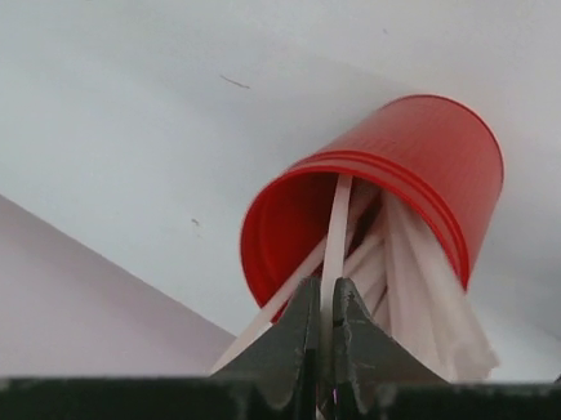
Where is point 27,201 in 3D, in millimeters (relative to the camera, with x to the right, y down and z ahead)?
(-274, -8, 578)

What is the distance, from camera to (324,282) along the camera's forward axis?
132 millimetres

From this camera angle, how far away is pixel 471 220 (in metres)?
0.221

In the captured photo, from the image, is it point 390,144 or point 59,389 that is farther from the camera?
point 390,144

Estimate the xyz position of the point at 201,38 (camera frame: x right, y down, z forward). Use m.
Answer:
(-0.057, -0.128, 0.386)

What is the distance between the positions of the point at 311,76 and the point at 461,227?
7.38 inches

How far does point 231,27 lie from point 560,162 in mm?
243

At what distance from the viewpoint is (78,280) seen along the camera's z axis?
57.8cm

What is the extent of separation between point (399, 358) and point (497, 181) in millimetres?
240

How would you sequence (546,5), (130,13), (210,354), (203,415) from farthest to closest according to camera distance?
1. (210,354)
2. (130,13)
3. (546,5)
4. (203,415)

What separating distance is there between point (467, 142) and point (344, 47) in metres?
0.114

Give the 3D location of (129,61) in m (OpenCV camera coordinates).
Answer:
(-0.122, -0.121, 0.429)

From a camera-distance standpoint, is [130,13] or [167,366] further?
[167,366]

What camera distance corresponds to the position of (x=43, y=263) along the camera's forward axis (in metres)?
0.587

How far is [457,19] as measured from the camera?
0.295 m

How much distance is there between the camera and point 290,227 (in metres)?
0.264

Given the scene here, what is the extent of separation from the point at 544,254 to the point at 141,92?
1.110 feet

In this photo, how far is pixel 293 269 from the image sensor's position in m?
0.267

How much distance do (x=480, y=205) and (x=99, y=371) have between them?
1.315ft

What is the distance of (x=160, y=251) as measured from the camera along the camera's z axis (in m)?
0.502

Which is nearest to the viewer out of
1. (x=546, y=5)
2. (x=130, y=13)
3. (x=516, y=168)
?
(x=546, y=5)

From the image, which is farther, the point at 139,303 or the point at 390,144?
the point at 139,303

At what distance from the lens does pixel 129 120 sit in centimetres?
45.4
